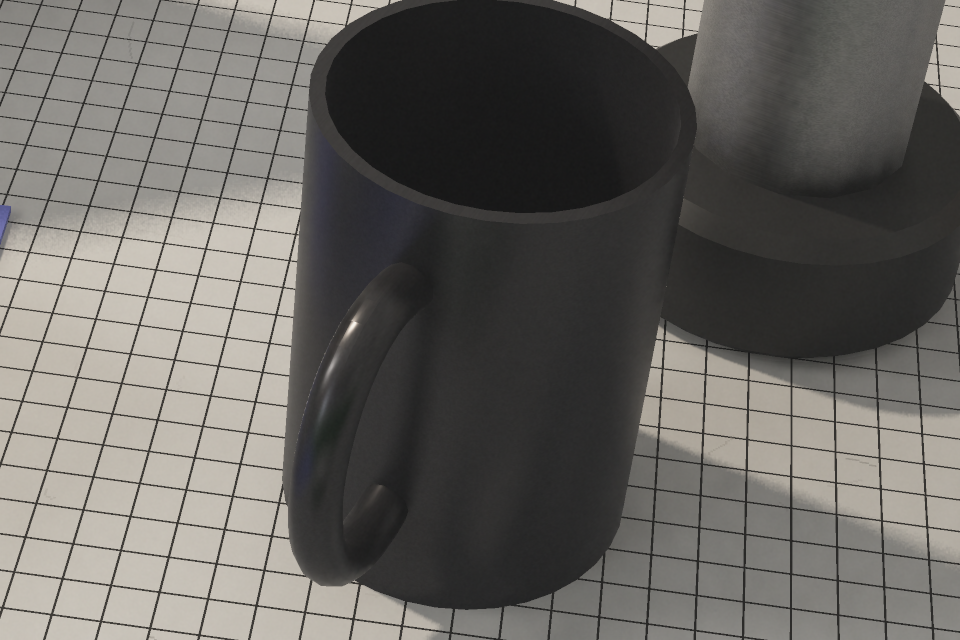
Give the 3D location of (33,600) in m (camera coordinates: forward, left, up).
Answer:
(0.502, 0.088, -0.055)

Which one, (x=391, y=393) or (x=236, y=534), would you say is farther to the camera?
(x=236, y=534)

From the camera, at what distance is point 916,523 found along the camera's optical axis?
1.783ft

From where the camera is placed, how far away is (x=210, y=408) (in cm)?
54.8

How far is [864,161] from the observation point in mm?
566

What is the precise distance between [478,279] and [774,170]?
5.15 inches

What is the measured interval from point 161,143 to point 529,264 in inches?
7.39

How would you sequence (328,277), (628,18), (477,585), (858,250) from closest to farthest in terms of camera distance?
(328,277), (477,585), (858,250), (628,18)

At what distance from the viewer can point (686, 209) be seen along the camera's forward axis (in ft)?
1.85

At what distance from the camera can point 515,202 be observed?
20.88 inches

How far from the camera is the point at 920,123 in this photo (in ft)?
1.95

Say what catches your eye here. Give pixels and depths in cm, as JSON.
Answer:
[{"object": "mug", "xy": [477, 295], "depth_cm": 45.7}]

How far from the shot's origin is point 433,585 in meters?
0.51

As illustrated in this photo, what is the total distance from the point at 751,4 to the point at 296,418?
0.13m

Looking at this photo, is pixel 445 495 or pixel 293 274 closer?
pixel 445 495

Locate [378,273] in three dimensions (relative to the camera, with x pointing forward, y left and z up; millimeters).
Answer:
(463, 18, 8)

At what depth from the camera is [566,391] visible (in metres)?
0.48

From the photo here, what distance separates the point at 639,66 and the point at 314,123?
6.8 cm
